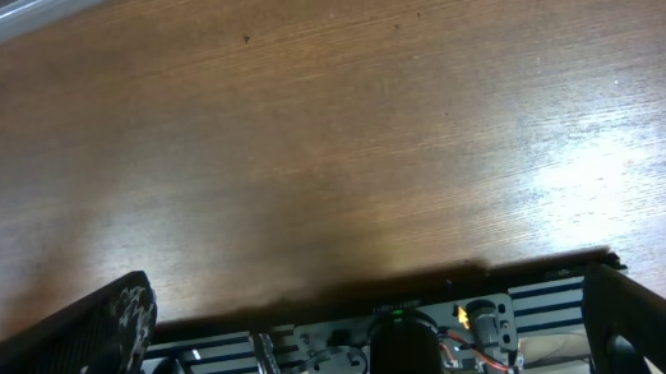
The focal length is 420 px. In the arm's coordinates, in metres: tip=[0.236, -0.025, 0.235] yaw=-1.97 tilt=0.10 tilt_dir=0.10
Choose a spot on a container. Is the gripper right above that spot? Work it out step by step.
Container: at (4, 15)
Going straight down, the gripper lands at: (368, 84)
Gap right in the image ~ -0.288 m
Gap up in the image ~ 0.050 m
Image right, in the arm's axes = (cos(yaw), sin(yaw)) = (cos(-1.97), sin(-1.97)) = (-0.389, -0.921)
Image up, in the arm's axes = (-sin(yaw), cos(yaw)) = (0.921, -0.389)
Move = gap right * image right + gap up * image up = -0.288 * (-0.389, -0.921) + 0.050 * (0.921, -0.389) = (0.158, 0.246) m
New position = tip + move = (0.236, -0.025) + (0.158, 0.246) = (0.394, 0.221) m
Length of the move = sqrt(0.158**2 + 0.246**2) = 0.292 m
Lined up (within 0.02 m)? 0.292 >= 0.02, so no
